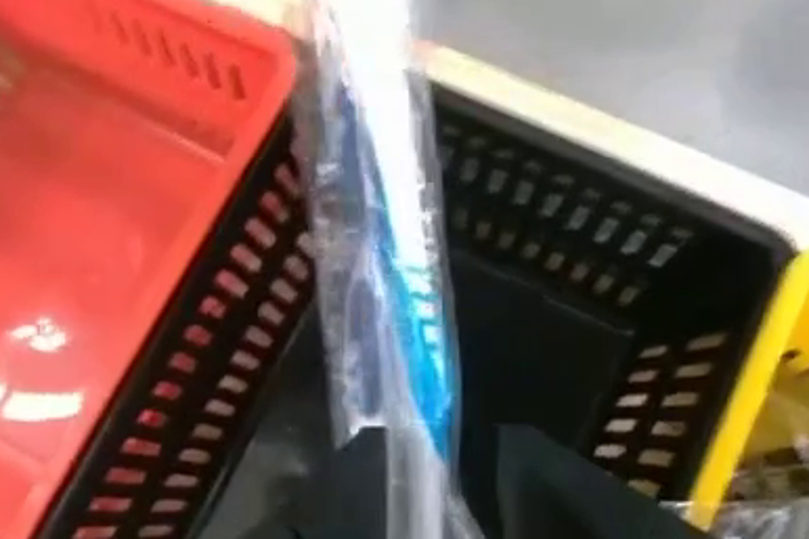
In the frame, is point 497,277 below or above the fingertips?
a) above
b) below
a
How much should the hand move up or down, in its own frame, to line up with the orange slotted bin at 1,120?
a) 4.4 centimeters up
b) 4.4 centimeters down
a
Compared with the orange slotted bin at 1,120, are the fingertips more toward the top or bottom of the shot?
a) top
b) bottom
b
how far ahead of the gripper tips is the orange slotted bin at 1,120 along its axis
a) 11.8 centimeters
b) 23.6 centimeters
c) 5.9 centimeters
a
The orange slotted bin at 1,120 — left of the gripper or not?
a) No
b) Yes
b
